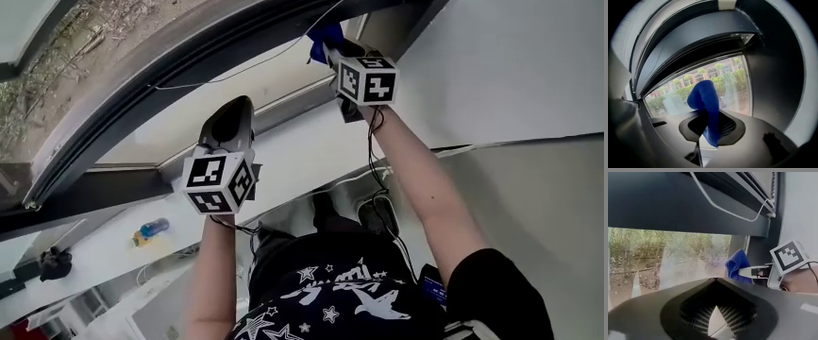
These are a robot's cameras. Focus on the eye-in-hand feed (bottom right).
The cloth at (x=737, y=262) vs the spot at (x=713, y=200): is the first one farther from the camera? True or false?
true
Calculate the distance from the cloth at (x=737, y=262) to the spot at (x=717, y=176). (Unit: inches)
9.6 in
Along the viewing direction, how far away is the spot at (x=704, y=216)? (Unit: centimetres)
11.6 cm
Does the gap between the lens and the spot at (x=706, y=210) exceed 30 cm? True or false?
false
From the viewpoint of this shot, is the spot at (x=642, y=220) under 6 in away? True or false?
true
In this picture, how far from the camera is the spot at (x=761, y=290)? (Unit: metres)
0.080 m
